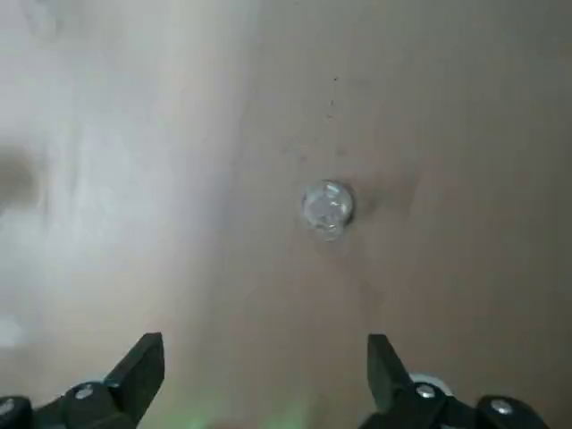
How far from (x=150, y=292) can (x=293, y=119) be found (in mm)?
394

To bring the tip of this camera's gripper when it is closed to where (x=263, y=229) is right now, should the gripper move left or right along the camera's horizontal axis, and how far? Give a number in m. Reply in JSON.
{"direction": "left", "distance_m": 0.032}

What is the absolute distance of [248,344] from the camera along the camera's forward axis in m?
0.629

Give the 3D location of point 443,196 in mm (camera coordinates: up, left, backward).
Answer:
(32, -253, -558)

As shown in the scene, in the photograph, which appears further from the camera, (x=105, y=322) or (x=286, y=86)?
(x=105, y=322)

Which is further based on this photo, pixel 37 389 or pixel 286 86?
pixel 37 389

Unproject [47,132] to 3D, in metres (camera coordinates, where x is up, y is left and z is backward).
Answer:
(0.140, 0.401, -0.575)

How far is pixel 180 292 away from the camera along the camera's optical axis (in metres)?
0.617

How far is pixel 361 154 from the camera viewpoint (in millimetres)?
553

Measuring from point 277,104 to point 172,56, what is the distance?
18.0cm

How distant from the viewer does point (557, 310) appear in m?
0.584

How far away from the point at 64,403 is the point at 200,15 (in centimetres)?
56.7

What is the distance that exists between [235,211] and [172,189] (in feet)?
0.370

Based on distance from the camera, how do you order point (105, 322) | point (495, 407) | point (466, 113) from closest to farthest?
point (495, 407) → point (466, 113) → point (105, 322)

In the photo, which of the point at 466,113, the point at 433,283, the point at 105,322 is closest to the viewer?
the point at 466,113

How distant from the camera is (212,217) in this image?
0.587 meters

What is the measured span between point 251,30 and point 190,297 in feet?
1.489

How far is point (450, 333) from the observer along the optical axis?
0.604 metres

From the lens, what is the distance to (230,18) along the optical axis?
0.525m

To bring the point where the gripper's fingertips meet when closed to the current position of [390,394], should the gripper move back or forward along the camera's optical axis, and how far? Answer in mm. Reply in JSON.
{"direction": "back", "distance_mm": 49}

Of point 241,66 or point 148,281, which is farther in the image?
point 148,281

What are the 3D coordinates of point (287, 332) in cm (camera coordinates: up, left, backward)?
(-20.8, 0.0, -62.0)

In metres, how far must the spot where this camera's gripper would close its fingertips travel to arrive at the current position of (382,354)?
0.056

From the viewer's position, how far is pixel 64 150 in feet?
1.901

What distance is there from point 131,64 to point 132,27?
5.5cm

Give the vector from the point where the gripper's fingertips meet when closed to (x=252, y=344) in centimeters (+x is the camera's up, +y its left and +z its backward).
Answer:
(-18.0, 5.5, -47.3)

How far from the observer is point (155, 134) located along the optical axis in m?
0.565
